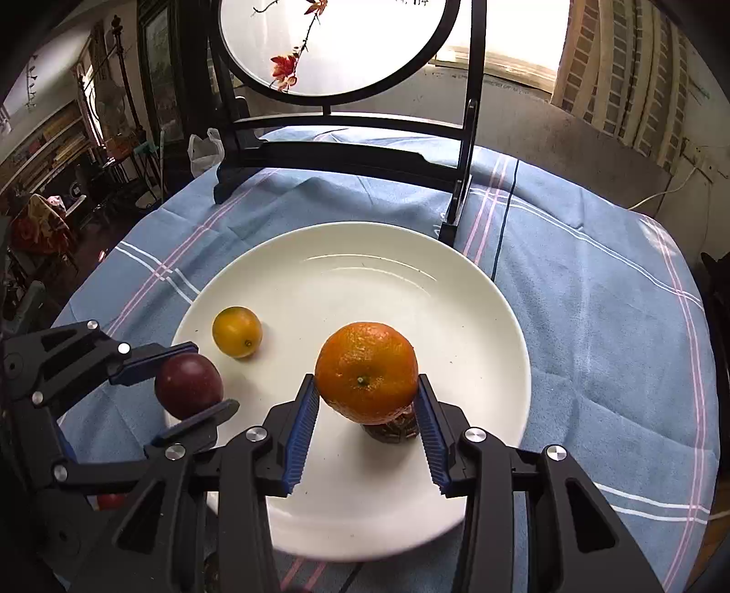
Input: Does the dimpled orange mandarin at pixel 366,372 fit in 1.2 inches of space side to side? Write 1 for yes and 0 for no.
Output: 0
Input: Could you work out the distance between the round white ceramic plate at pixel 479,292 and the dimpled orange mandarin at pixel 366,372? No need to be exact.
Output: Estimated: 14 centimeters.
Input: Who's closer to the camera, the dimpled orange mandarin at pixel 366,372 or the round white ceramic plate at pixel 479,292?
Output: The dimpled orange mandarin is closer.
